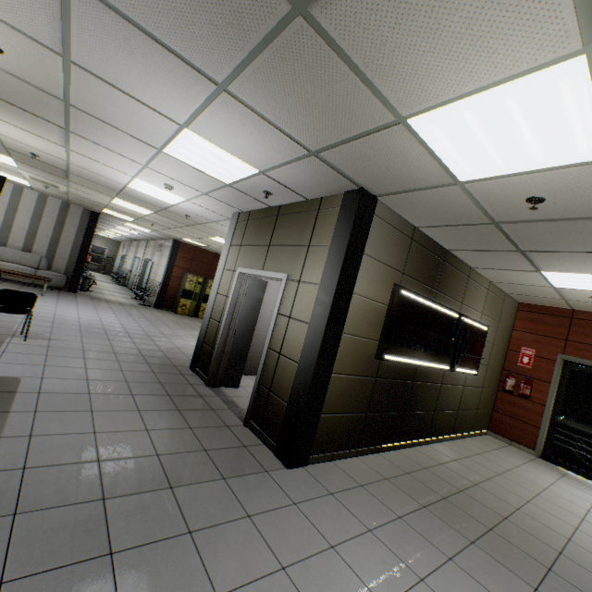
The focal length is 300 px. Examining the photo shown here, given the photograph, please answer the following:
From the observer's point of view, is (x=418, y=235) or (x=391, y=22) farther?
(x=418, y=235)

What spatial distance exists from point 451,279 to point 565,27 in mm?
4112

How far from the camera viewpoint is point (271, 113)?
2.49m

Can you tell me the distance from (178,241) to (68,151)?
8.82 metres

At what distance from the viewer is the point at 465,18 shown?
4.56 ft

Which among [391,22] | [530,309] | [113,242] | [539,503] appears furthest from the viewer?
[113,242]

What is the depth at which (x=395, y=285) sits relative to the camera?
404 cm

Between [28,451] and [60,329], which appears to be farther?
[60,329]

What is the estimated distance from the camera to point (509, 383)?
6879 millimetres

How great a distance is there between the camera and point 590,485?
5.50 metres

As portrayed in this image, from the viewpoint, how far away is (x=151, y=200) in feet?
22.9

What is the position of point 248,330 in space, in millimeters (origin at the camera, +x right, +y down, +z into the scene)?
(-885, 645, 5500)

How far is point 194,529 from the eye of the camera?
2.18 meters

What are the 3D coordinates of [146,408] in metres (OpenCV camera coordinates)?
(-1.93, 1.45, 3.82)

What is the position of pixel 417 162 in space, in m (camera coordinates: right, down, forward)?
(1.08, -1.19, 2.62)

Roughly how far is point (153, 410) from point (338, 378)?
2.41m

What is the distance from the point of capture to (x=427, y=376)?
5.00m

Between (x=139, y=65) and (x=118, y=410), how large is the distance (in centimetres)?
356

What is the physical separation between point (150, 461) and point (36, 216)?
12041mm

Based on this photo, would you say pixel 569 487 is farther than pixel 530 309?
No

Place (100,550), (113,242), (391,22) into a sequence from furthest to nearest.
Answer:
(113,242), (100,550), (391,22)

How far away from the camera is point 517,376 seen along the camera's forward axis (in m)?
6.95

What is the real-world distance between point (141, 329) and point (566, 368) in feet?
34.4
